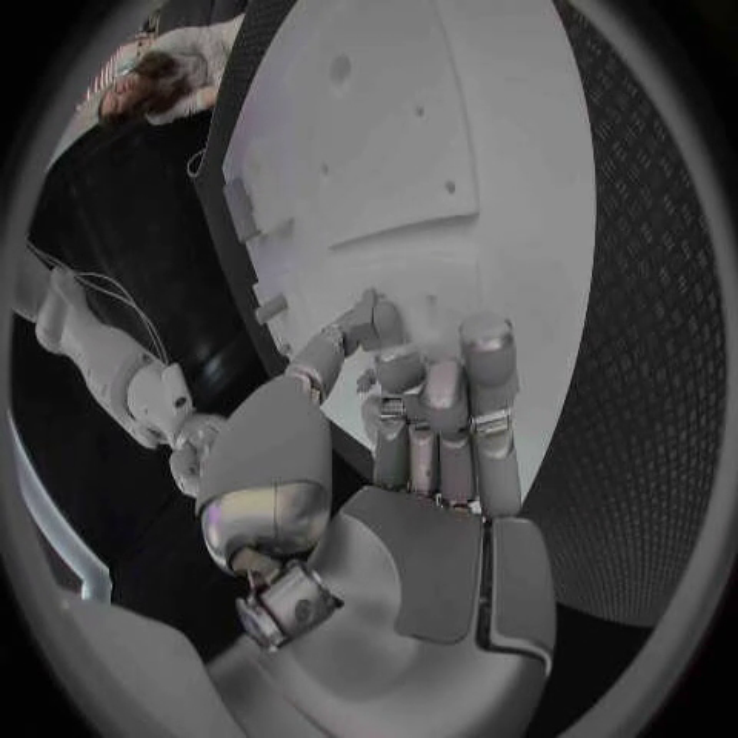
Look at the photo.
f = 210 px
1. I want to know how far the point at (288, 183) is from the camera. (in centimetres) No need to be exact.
14
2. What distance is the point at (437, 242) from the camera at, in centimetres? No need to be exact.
10
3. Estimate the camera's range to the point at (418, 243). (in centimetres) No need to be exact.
11
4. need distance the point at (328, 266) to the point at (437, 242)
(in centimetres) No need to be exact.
10
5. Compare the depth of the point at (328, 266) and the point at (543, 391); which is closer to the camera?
point at (543, 391)
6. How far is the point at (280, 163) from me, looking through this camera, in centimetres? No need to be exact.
13
